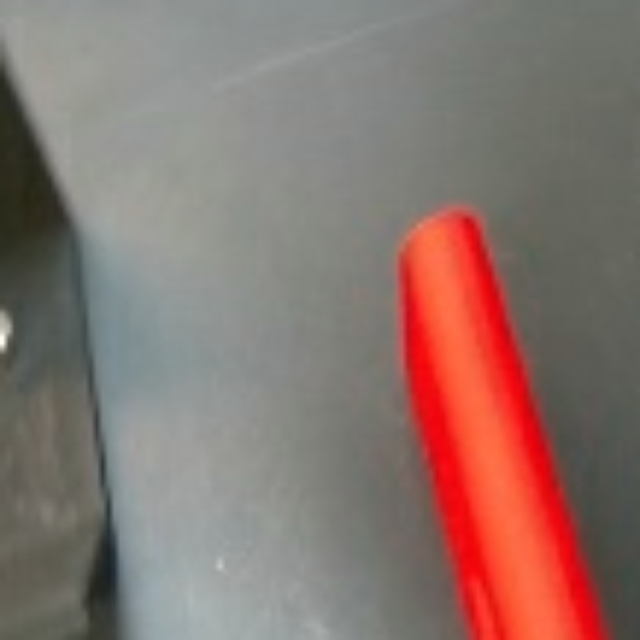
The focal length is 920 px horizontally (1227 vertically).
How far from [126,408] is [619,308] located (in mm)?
138

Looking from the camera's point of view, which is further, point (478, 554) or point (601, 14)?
point (601, 14)

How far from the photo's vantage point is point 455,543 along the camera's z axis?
0.222m

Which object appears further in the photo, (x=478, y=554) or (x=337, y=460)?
(x=337, y=460)

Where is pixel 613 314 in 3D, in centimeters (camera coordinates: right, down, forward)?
(8.3, -0.1, 25.3)

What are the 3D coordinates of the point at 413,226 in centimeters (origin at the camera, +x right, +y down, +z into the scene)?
(2.8, -2.1, 27.0)

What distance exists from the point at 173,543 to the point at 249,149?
3.71 inches

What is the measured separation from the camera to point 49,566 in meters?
0.224

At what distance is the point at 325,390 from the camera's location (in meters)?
0.254

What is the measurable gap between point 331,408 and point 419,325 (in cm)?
5.1

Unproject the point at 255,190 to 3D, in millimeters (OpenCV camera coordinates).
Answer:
(-19, -30, 281)

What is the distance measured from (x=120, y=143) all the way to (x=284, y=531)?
0.362 feet

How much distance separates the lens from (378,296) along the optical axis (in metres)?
0.263

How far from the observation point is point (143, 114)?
296 millimetres

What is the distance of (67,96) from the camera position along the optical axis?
30.2 centimetres

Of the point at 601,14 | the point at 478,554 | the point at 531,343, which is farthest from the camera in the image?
the point at 601,14

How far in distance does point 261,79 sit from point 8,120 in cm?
8.4

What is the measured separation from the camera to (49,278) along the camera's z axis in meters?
0.268

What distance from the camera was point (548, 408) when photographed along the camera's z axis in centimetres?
24.4

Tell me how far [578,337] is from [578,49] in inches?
3.17

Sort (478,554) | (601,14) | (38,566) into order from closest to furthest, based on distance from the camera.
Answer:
(478,554)
(38,566)
(601,14)

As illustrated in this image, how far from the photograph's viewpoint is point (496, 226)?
267mm
